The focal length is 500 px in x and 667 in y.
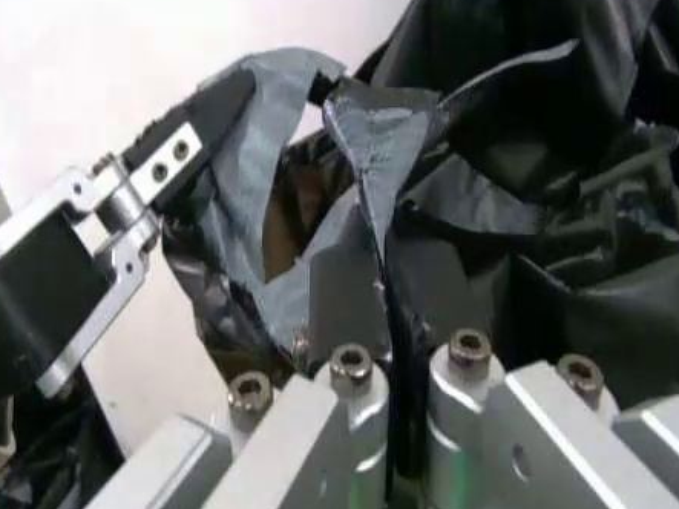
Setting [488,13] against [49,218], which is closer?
[49,218]

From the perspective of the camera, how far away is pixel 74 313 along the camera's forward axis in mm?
152

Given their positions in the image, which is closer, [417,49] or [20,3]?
[417,49]

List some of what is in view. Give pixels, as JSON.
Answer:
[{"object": "bag", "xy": [509, 239]}]

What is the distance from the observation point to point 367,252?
0.11 m

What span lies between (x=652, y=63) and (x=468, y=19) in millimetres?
126

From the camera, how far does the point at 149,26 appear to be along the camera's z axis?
531mm

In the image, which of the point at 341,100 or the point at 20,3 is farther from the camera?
the point at 20,3

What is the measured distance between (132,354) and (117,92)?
32.3 cm

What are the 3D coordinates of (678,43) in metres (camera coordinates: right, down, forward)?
(0.195, -0.091, 0.287)

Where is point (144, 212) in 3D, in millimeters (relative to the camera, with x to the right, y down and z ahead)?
(-70, -11, 175)

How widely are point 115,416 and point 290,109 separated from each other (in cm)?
77.3

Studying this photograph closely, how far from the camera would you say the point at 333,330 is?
90mm

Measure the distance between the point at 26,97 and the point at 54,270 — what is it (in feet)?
2.02

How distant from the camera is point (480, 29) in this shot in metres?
0.37

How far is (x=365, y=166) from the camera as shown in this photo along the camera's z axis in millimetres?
110

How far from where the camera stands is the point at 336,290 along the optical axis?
0.324 feet

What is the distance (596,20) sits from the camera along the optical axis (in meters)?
0.30
